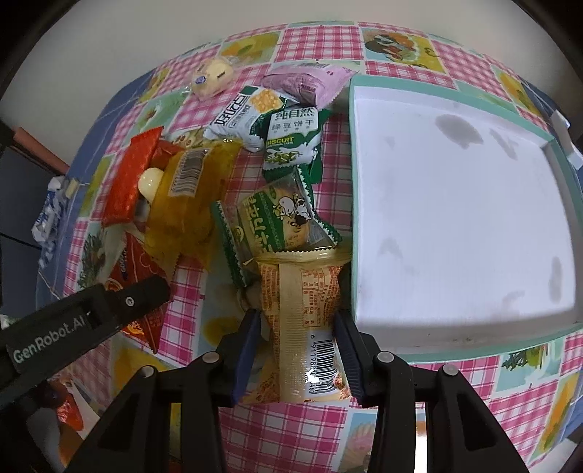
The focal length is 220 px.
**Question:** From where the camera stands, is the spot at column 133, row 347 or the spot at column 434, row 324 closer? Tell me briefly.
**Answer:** The spot at column 434, row 324, I think.

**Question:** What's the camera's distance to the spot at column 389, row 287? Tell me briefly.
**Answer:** 5.4 inches.

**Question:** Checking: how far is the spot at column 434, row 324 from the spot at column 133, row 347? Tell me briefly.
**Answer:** My estimate is 10.3 inches.

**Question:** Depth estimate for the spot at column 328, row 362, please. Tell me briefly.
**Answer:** About 4.3 inches from the camera.

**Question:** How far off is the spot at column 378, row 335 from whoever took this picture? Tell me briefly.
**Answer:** Estimated at 5.2 inches.

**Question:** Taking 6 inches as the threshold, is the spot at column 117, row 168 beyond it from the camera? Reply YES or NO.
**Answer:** YES

